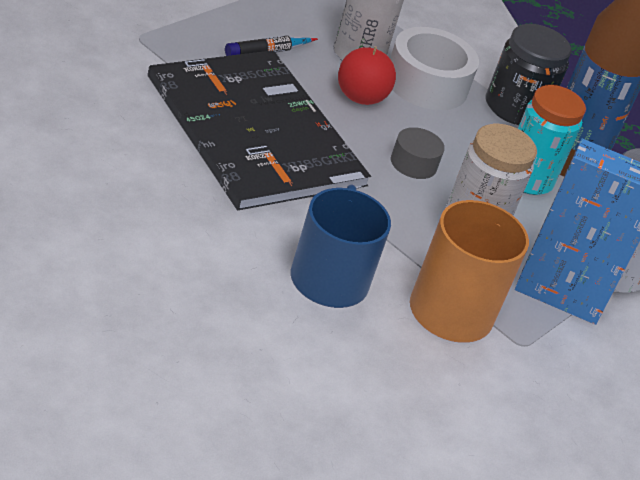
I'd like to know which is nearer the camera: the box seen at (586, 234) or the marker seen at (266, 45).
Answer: the box
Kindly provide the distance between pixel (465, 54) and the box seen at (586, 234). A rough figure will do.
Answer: roughly 0.4 metres
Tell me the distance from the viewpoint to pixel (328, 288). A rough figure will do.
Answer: roughly 1.3 metres
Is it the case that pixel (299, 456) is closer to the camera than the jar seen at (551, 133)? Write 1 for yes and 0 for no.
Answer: 1
